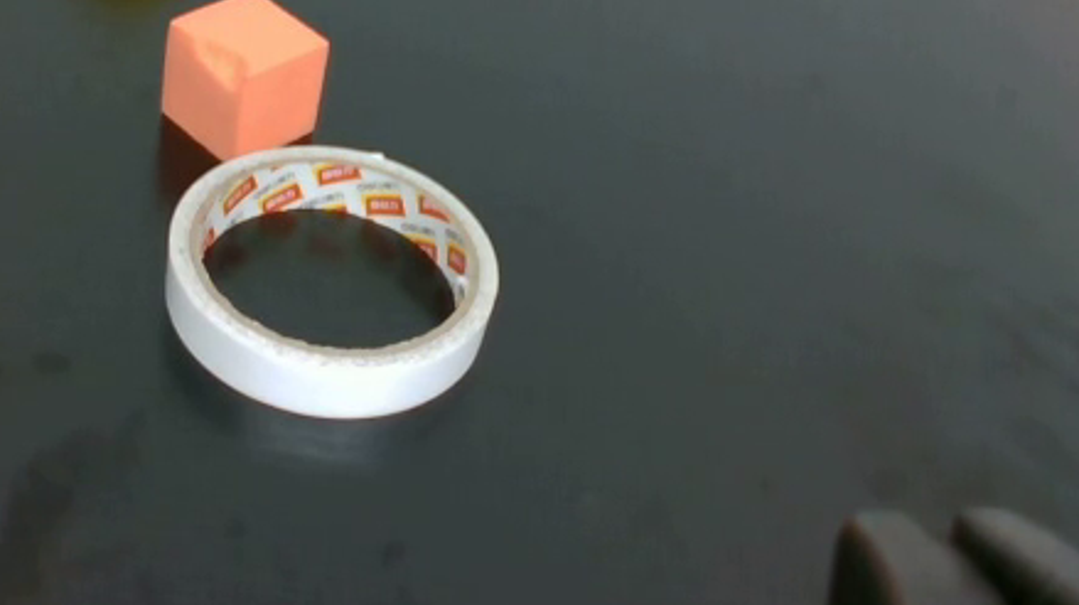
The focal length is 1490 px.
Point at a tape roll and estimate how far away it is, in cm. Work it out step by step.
Pixel: (283, 372)
Endpoints: (168, 281), (497, 281)
Size in the image = 497 − 168 = 329 px
True size ≈ 9.0 cm
Distance from the camera = focal length × true size / size in the image = 1490 × 9.0 / 329 = 40.8 cm
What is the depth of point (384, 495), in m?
0.373
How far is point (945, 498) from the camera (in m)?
0.405
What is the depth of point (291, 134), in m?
0.470
